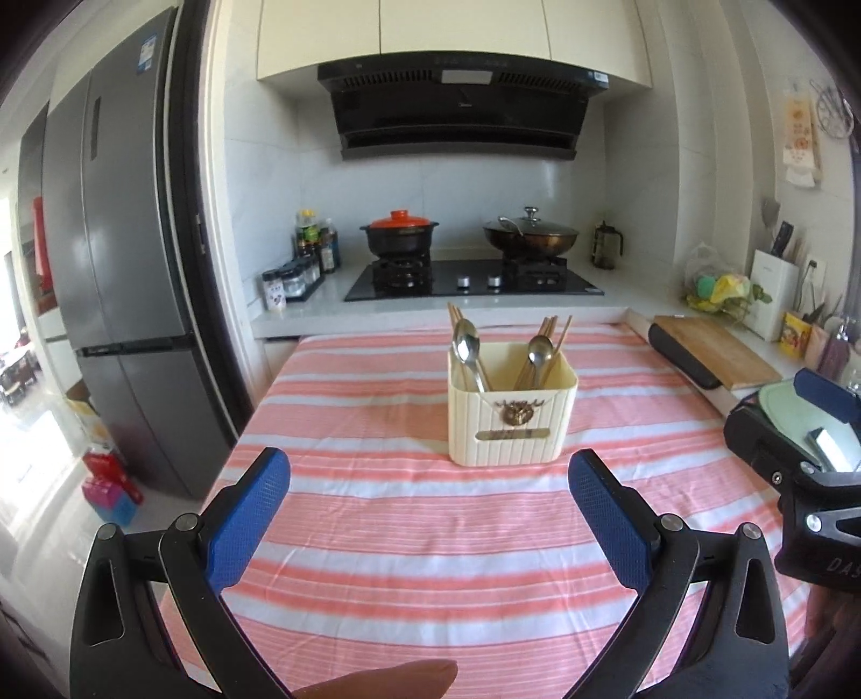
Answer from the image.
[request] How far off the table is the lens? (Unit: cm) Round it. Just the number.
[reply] 34
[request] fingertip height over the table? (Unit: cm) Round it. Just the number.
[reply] 24
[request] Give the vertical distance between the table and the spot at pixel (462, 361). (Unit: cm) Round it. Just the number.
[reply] 11
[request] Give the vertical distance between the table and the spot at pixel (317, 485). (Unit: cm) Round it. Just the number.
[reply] 0
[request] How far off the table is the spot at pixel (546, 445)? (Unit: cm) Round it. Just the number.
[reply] 3
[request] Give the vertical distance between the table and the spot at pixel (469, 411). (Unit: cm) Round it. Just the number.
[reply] 9
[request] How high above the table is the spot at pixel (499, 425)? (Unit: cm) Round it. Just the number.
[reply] 7
